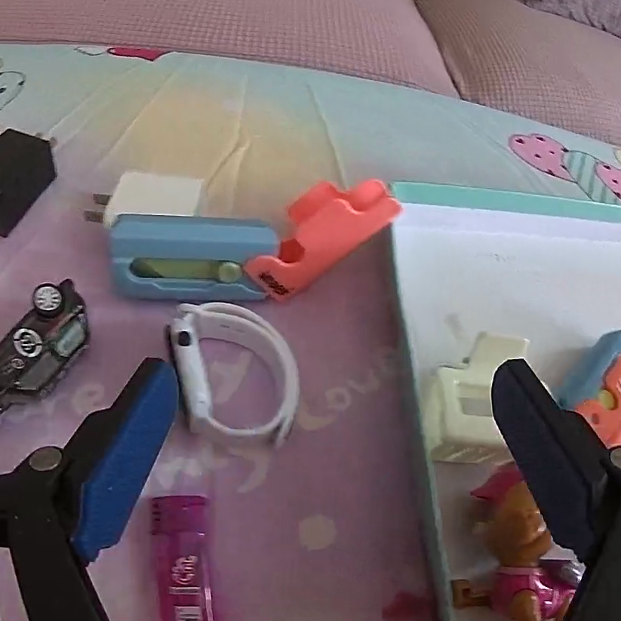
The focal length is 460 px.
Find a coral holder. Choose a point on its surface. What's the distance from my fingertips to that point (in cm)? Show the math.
Where the fingertips would meet: pixel (330, 362), depth ≈ 13.1 cm
Coral holder: pixel (330, 232), depth ≈ 19.3 cm
Forward = object depth − fingertip depth = 19.3 − 13.1 = 6.2 cm
Right of the fingertips ≈ 0.0 cm
Down from the fingertips ≈ -3.9 cm
Distance = √(forward² + right² + down²) = √(6.2² + 0.0² + (-3.9)²) = 7.3 cm
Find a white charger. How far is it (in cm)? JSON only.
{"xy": [153, 198], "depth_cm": 20.2}
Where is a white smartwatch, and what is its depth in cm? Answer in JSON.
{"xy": [232, 376], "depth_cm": 18.0}
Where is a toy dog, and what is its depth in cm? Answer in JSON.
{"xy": [523, 568], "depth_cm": 12.0}
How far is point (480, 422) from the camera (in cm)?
15.0
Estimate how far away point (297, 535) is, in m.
0.143
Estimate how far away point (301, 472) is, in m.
0.159
